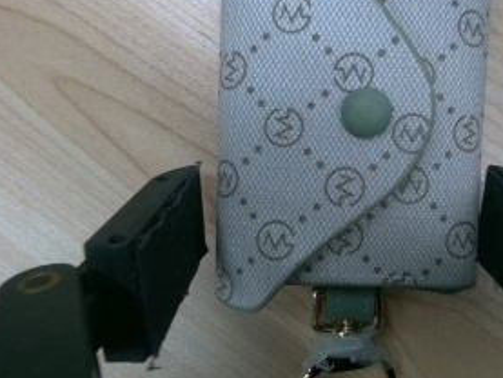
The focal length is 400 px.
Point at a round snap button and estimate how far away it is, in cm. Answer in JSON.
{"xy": [351, 117], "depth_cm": 8.2}
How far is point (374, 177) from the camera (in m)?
0.083
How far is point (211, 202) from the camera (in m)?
0.110
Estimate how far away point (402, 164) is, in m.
0.083
